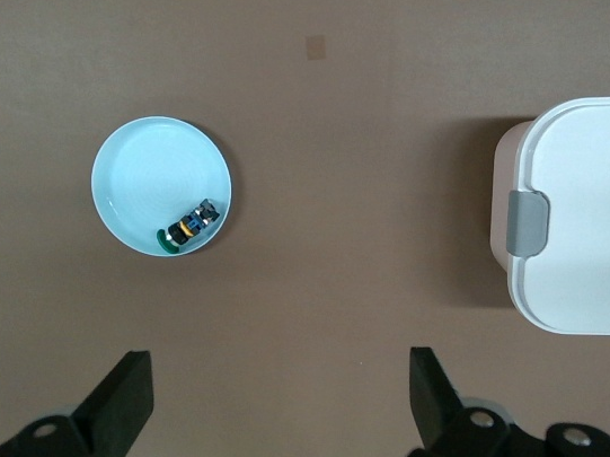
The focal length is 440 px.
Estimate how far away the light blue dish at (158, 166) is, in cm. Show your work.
Real span ≈ 18.7 cm
Edge pixels: (110, 136), (212, 237)
Span in the image = √((212 − 110)² + (237 − 136)²) = 144 px
Distance from the camera = focal length × real span / span in the image = 440 × 18.7 / 144 = 57.1 cm
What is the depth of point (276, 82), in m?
0.56
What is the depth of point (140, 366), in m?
0.14
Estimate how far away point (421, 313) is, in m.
0.60
